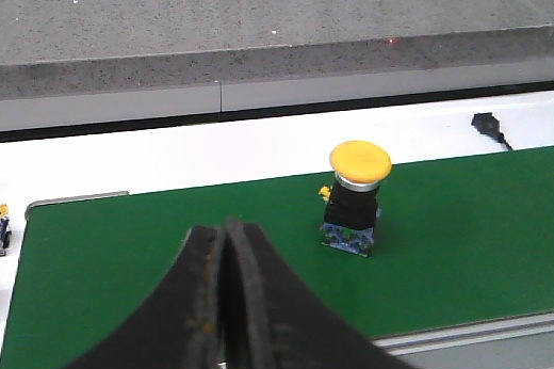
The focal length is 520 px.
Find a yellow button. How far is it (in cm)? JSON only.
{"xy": [359, 161], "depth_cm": 33.6}
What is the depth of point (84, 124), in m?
0.597
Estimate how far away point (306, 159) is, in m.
0.553
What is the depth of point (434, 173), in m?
0.429
